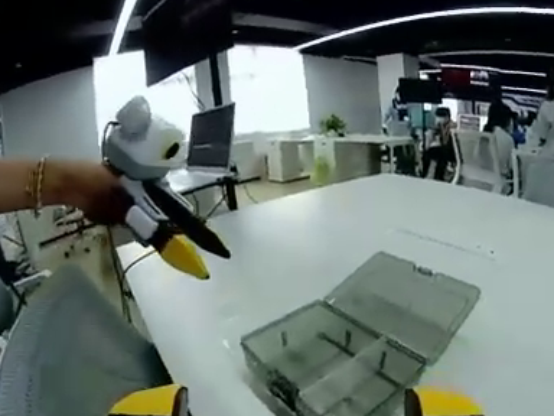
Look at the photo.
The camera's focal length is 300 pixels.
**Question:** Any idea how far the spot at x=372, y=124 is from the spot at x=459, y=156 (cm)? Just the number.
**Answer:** 466.0

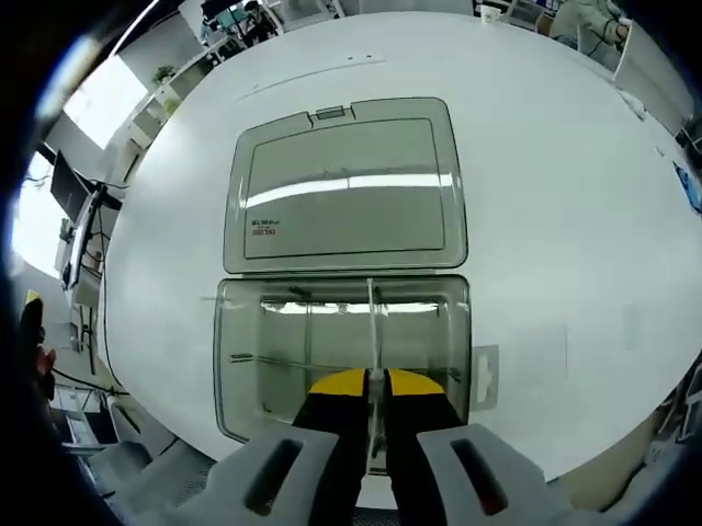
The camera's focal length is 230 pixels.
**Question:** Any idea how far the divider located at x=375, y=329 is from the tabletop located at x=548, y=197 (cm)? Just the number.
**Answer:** 20.2

